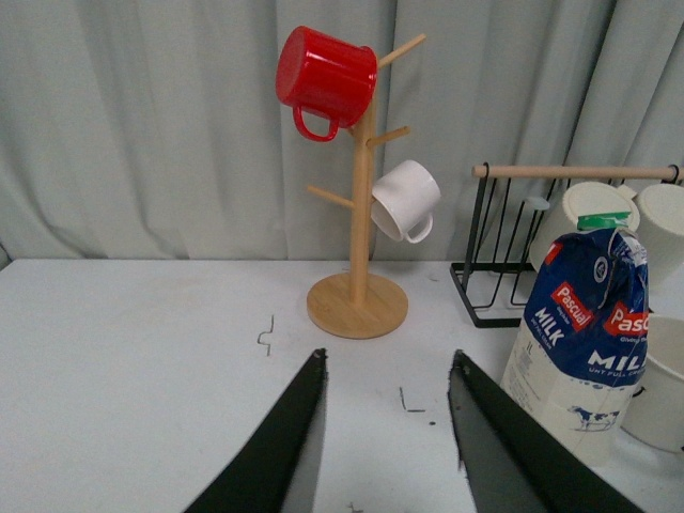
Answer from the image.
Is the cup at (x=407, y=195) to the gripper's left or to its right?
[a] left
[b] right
[b]
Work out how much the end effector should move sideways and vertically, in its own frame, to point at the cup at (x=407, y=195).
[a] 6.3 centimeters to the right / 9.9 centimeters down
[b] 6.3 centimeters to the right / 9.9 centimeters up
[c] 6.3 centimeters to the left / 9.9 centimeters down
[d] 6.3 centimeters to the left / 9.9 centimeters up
[a]
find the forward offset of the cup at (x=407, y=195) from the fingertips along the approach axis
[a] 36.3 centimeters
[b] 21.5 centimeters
[a]
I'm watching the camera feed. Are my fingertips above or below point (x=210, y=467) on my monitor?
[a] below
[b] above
[b]
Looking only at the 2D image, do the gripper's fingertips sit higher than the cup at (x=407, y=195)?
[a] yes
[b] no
[b]
